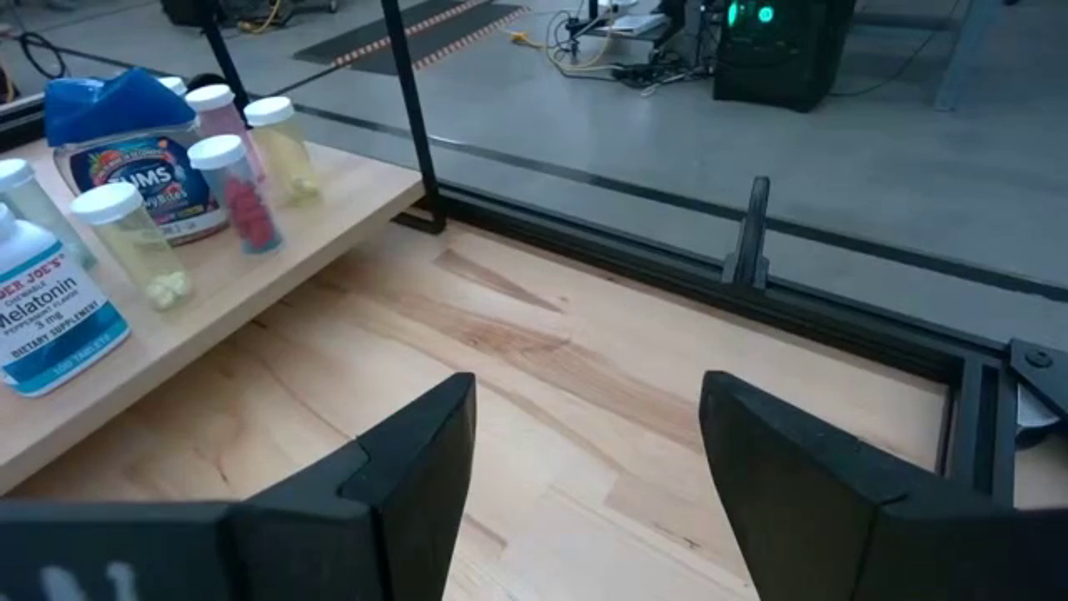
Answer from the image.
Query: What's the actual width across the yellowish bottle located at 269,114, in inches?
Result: 1.0 in
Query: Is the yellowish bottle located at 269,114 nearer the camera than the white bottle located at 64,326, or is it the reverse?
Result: the white bottle
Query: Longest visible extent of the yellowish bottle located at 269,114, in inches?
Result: 2.5 in
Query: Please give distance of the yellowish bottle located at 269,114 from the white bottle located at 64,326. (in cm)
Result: 15.2 cm
